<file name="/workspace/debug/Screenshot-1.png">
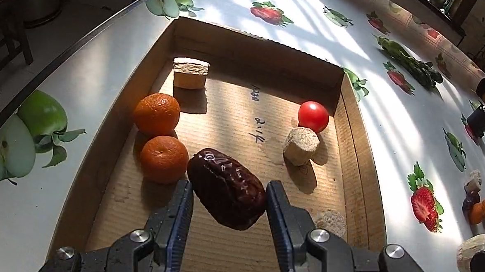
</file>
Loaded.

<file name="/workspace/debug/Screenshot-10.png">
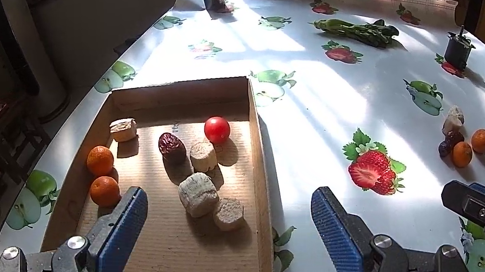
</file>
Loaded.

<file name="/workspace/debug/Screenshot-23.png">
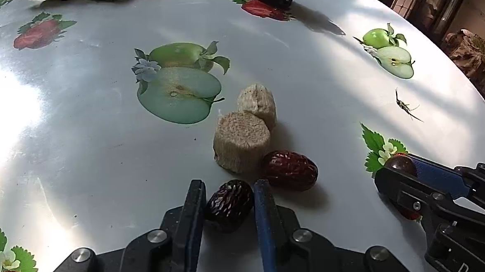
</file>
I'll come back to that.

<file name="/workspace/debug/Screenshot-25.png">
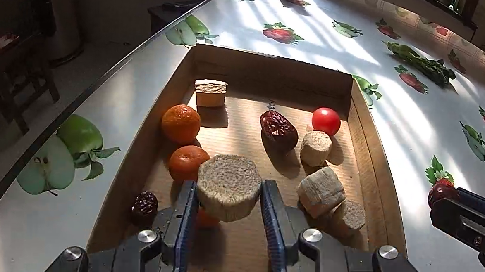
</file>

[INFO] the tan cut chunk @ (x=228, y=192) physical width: 3 centimetres.
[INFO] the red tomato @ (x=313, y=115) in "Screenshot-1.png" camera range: 22 centimetres.
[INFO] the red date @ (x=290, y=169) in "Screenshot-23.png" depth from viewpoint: 13 centimetres.
